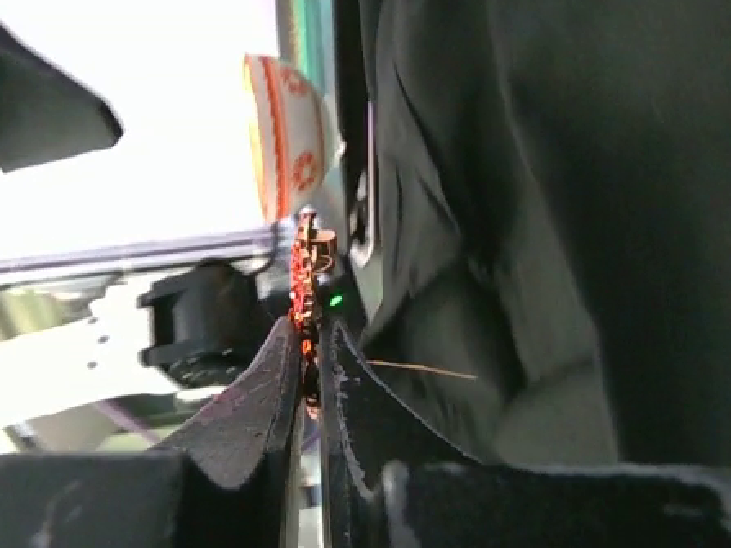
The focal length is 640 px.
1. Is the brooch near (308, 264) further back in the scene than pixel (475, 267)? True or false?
False
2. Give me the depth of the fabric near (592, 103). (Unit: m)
0.153 m
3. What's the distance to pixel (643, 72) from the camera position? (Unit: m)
0.138 m
